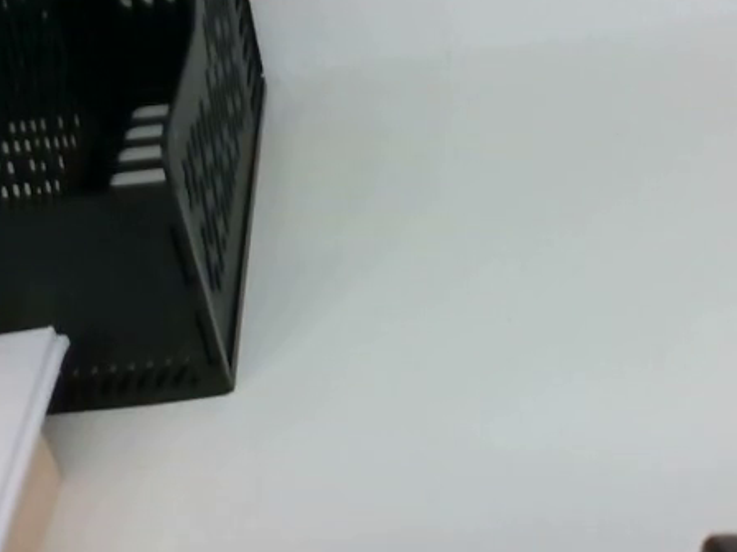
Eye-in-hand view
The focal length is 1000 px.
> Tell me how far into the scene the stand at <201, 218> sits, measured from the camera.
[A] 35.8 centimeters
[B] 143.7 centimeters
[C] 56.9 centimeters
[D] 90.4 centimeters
[A]
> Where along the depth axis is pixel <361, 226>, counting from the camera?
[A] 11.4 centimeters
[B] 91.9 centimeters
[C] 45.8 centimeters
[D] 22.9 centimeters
[C]
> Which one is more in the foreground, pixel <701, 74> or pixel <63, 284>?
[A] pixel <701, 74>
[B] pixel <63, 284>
[B]
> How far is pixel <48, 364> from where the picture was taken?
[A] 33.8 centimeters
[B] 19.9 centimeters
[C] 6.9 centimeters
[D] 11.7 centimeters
[A]
